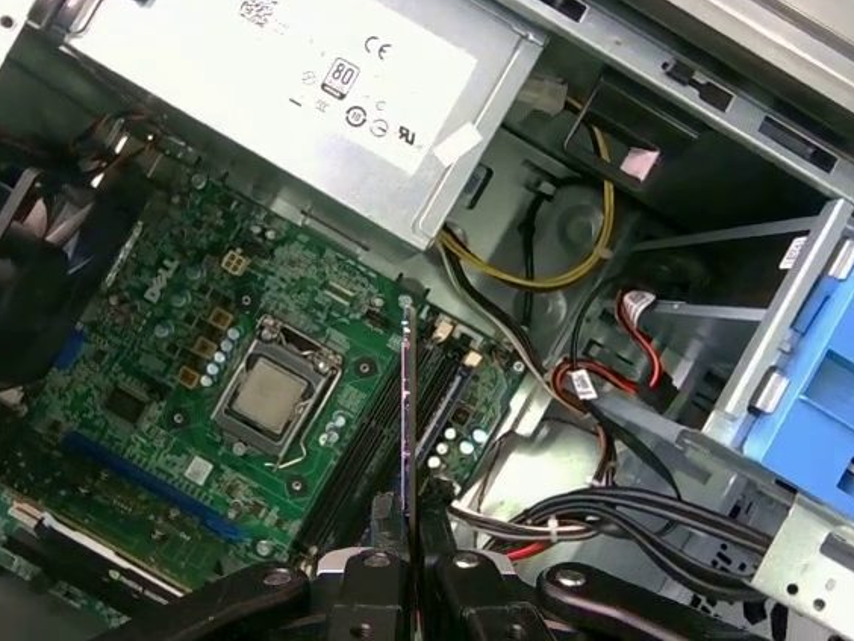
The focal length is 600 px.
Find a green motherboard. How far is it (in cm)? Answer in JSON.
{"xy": [153, 443], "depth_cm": 33.0}
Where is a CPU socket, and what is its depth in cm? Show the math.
Pixel: (285, 379)
Edges: (246, 443), (307, 336)
Size in pixels = sqrt((307 - 246)^2 + (443 - 336)^2) = 123 px
Real size: about 6.6 cm
Depth = focal length * real size / size in pixels = 600 * 6.6 / 123 = 32.2 cm
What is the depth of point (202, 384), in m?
0.323
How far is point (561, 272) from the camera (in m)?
0.346
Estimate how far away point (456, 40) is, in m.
0.191
